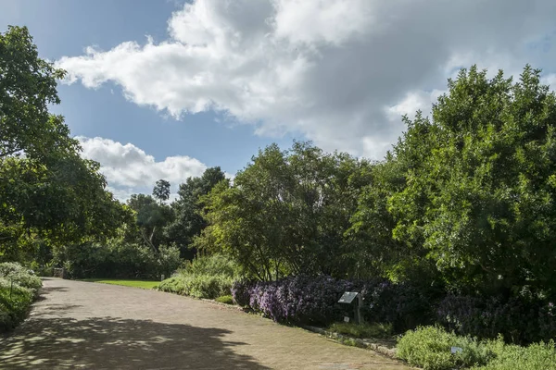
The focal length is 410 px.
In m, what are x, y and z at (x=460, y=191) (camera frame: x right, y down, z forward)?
(3.55, 0.12, 8.06)

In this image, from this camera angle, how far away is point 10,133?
11.2 m

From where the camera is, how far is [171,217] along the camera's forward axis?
58.7m

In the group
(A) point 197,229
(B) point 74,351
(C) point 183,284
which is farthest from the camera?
(A) point 197,229

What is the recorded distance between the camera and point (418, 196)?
10.0m

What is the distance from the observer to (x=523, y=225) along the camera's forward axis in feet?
24.6

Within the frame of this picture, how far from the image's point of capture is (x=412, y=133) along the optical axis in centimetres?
1203

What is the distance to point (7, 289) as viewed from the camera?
1736 cm

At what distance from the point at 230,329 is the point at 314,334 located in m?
2.55

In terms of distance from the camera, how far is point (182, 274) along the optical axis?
96.3 feet

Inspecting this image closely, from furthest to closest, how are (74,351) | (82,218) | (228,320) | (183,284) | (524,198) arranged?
1. (183,284)
2. (228,320)
3. (82,218)
4. (74,351)
5. (524,198)

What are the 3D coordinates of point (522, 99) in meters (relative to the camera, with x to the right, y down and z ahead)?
(5.49, -1.93, 9.30)

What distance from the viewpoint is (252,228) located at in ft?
50.0

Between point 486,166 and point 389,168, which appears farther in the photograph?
point 389,168

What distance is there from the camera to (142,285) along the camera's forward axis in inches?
1336

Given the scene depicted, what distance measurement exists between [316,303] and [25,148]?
31.2 ft

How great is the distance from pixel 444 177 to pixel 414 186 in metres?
0.83

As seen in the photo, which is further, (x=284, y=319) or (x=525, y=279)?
(x=284, y=319)

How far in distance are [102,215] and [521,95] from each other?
12241 millimetres

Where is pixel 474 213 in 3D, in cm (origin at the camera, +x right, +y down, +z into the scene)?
(376, 54, 790)

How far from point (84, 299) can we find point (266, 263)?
11.1m

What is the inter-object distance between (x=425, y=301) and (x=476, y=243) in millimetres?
3111

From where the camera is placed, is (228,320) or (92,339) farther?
(228,320)
